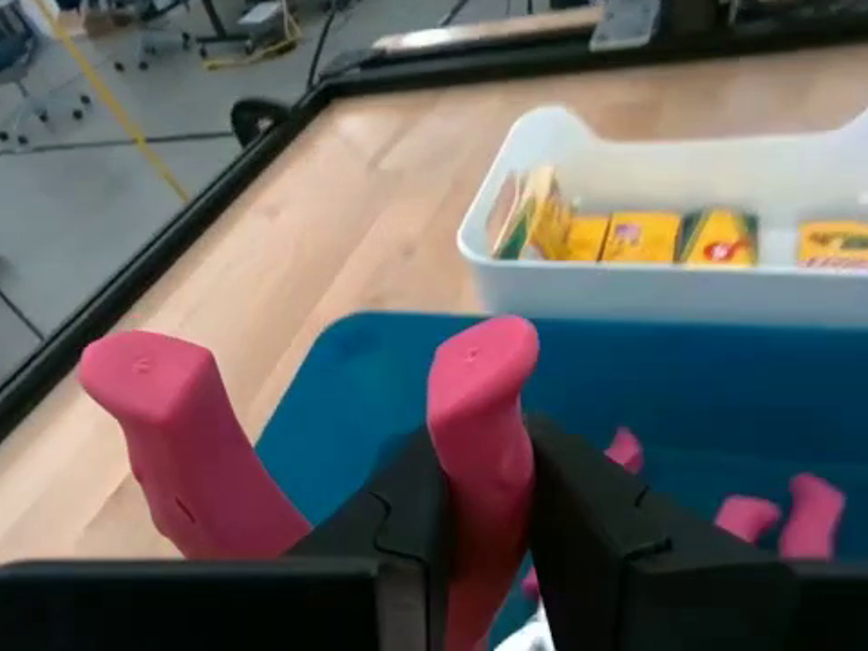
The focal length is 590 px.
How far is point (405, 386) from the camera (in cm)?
26.3
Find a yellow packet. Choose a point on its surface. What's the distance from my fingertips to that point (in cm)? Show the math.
Where the fingertips would meet: at (480, 434), depth: about 11.0 cm
Yellow packet: at (644, 232), depth: about 31.0 cm
Ahead = object depth - fingertip depth = 31.0 - 11.0 = 20.0 cm
Right of the fingertips: about 10.6 cm
Down from the fingertips: about -7.2 cm
Distance = sqrt(ahead^2 + right^2 + down^2) = sqrt(20.0^2 + 10.6^2 + (-7.2)^2) = 23.8 cm
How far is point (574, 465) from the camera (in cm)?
8.1
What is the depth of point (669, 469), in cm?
23.3
